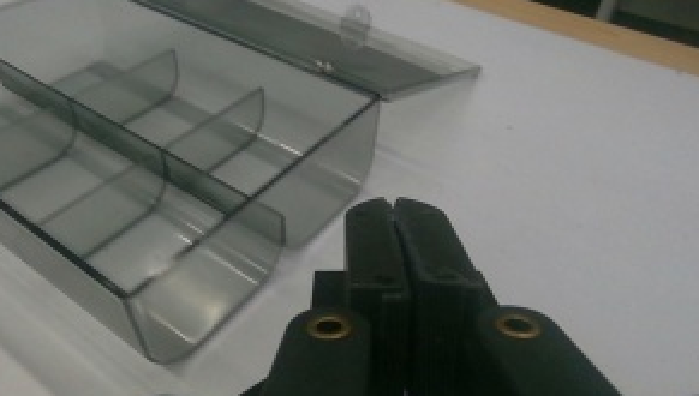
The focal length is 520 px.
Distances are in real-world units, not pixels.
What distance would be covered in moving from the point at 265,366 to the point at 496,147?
16.4 centimetres

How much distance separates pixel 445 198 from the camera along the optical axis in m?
0.235

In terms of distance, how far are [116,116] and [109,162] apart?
0.105ft

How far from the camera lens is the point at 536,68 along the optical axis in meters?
0.333

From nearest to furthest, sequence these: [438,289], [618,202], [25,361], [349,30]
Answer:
[438,289] → [25,361] → [618,202] → [349,30]

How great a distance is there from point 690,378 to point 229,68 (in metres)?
0.223

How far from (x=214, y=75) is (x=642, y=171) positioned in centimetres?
21.6

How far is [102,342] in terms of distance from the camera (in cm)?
16.8

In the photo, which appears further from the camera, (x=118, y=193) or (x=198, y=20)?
(x=198, y=20)

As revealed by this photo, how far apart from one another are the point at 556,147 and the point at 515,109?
0.120 ft

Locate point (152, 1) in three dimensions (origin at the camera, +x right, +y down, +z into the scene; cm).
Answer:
(-10.0, -10.0, 26.2)

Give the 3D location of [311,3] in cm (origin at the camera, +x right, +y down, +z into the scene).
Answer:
(-2.9, -14.3, 38.6)

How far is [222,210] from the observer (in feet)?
0.670

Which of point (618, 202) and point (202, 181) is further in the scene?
point (618, 202)

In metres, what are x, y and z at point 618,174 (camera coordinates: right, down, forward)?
(0.131, -0.012, 0.259)

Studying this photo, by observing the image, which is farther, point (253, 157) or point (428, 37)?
point (428, 37)

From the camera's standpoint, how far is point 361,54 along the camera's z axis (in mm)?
321

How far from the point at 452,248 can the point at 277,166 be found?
0.166 m

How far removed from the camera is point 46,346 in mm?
165

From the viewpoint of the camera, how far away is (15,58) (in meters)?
0.256

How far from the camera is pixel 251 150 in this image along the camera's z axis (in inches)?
9.68

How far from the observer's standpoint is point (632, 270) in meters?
0.212

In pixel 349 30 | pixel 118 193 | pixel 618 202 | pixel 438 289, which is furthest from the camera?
pixel 349 30
